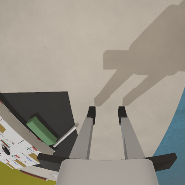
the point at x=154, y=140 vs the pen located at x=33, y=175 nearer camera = The point at x=154, y=140.
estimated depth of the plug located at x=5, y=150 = 18.8 cm.
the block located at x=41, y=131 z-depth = 15.8 cm.
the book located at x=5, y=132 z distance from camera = 16.4 cm.
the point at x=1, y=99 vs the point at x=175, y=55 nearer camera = The point at x=175, y=55.
